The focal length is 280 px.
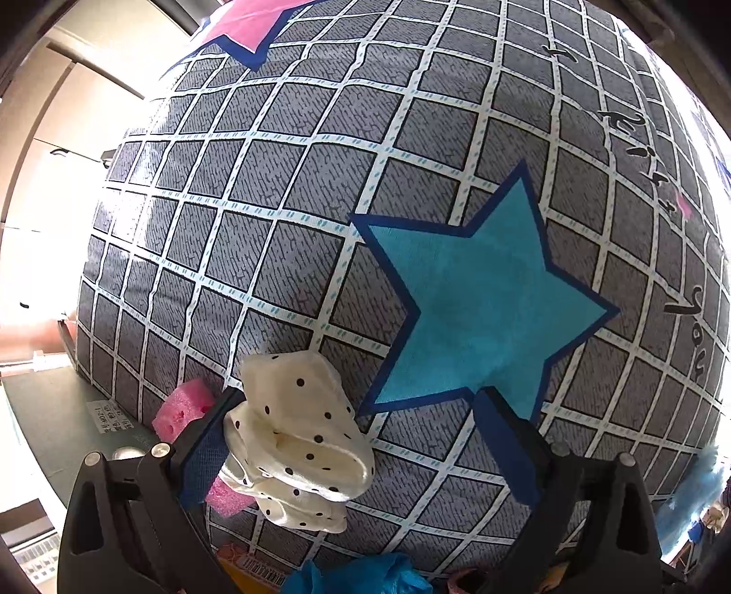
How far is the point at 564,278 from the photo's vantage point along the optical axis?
10.5 centimetres

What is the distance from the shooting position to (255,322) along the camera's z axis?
0.131 metres

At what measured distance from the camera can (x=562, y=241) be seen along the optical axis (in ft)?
0.342

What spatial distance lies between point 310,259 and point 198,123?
14.2 cm

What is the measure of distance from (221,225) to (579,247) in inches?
7.30

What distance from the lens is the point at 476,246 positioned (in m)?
0.112

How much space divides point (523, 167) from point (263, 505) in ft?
0.678

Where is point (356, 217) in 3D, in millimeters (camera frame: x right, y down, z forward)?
(-1, -42, 121)

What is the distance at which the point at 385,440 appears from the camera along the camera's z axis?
0.121 m

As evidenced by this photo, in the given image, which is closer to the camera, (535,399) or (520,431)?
(520,431)

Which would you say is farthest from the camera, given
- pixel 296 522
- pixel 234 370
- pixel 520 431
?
pixel 234 370

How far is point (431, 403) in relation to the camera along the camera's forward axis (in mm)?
117

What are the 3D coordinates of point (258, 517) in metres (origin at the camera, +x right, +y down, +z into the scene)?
(-0.064, 0.132, 0.135)

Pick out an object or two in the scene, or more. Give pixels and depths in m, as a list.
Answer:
- grey checked bedspread [320,192]: 0.124 m

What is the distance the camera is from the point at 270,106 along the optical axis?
0.426 ft

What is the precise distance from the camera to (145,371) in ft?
0.494

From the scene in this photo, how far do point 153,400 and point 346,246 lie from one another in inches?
6.60

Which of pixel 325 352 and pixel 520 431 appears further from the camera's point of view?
pixel 325 352
